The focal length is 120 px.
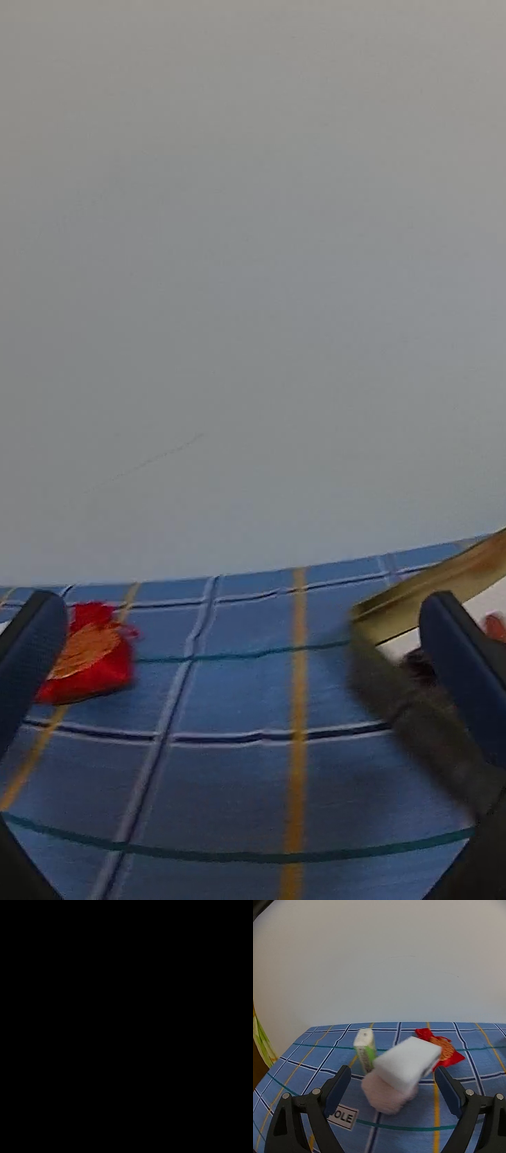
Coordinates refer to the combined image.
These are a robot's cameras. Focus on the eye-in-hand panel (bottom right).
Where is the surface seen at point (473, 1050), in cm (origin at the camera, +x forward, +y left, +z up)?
(19.7, -20.1, -4.9)

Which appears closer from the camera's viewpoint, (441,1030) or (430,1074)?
(430,1074)

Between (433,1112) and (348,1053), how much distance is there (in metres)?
0.21

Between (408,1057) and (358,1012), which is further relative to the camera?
(358,1012)

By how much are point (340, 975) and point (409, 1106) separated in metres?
0.36

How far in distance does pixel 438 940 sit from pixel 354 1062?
0.35 meters

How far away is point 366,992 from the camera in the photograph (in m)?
0.34

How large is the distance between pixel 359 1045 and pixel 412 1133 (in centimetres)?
14.4

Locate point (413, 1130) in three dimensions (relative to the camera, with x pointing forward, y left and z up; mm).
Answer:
(103, -39, -128)

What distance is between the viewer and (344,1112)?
0.14 meters

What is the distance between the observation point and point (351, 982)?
0.33 m

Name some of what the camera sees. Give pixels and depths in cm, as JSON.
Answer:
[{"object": "label", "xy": [343, 1117], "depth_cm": 13.3}]

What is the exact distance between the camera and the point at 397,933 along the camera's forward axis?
236 millimetres

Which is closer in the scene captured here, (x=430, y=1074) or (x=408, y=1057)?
(x=408, y=1057)

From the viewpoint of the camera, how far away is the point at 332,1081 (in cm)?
8.1

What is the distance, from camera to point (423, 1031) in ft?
0.84

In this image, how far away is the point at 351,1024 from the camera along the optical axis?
400 mm

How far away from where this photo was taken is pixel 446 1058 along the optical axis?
0.543 ft
